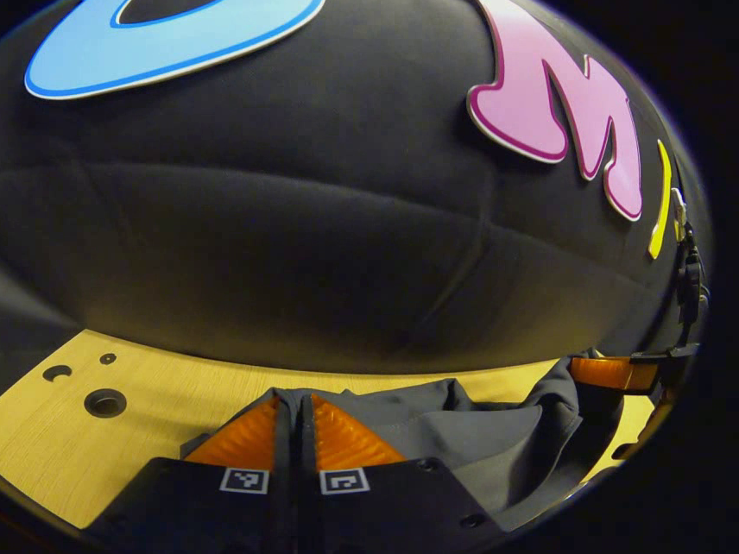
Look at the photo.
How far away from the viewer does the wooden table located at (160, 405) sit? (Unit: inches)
7.4
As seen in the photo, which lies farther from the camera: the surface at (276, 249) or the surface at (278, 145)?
surface at (276, 249)
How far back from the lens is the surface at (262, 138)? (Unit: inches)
5.6
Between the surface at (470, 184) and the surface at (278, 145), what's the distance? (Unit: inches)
5.4
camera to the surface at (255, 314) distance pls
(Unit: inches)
8.9
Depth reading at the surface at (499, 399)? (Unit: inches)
12.6
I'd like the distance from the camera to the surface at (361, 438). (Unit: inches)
3.7
